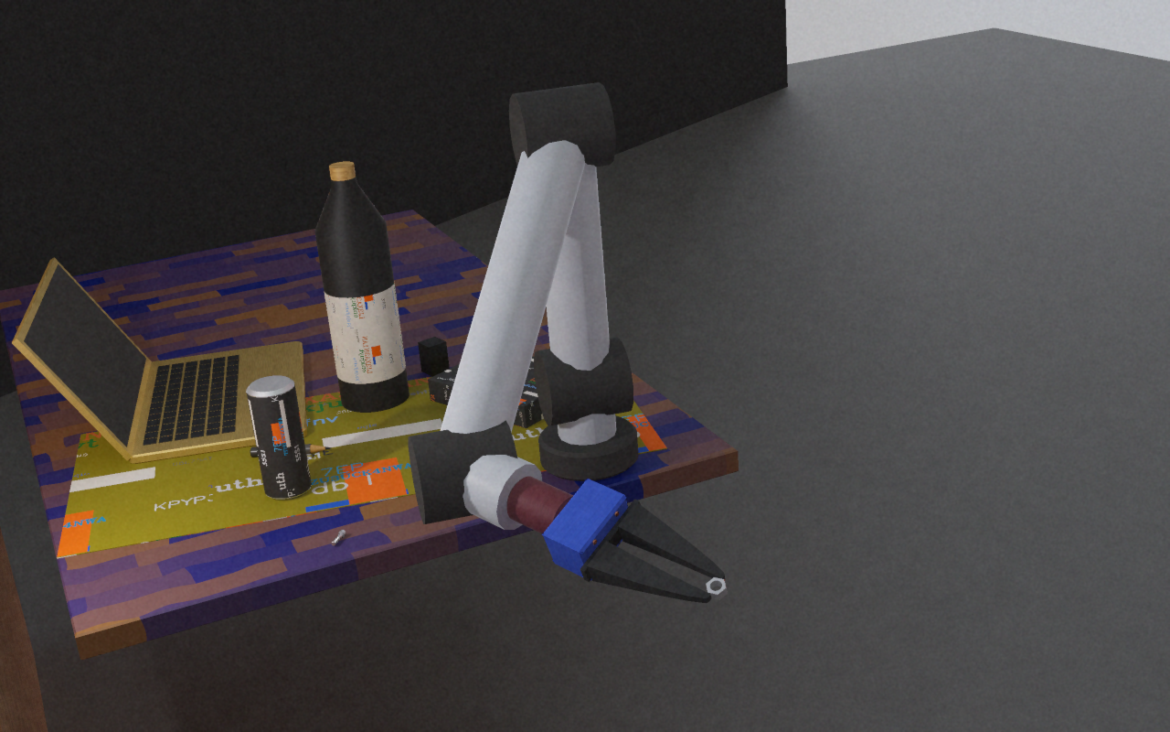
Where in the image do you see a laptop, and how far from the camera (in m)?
(141, 387), 1.937 m

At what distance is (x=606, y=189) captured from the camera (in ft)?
17.155

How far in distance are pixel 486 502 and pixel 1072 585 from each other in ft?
5.328

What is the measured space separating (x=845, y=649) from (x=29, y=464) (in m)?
2.017

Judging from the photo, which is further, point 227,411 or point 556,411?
point 227,411

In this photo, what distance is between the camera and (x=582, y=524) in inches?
50.76

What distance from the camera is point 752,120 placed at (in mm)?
6019

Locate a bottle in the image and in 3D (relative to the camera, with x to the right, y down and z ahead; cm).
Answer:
[360,297], at (-27.6, -8.4, 178.9)

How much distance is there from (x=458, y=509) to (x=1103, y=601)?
1.604 m

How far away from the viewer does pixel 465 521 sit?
5.131 feet

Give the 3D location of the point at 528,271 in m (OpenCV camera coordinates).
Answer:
(-0.055, -0.093, 1.435)

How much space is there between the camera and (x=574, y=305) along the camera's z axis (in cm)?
156.6

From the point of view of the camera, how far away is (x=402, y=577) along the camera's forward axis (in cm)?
282.4

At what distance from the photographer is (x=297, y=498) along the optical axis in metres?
1.643

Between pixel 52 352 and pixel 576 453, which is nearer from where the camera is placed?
pixel 576 453

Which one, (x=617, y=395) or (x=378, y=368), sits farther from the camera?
(x=378, y=368)

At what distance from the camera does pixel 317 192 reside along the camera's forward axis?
14.944ft

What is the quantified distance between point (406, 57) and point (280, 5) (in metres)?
0.538

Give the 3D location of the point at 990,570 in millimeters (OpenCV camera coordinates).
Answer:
(747, 377, 2683)
